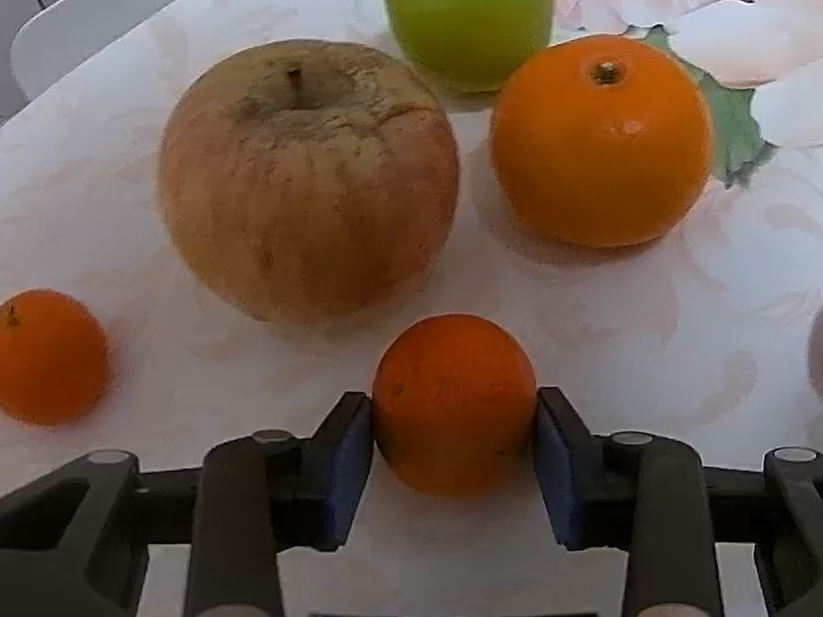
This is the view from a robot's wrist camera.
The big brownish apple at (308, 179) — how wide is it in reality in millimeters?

67 millimeters

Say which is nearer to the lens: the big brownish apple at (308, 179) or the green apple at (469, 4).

The big brownish apple

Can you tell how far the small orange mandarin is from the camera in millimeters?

139 millimeters

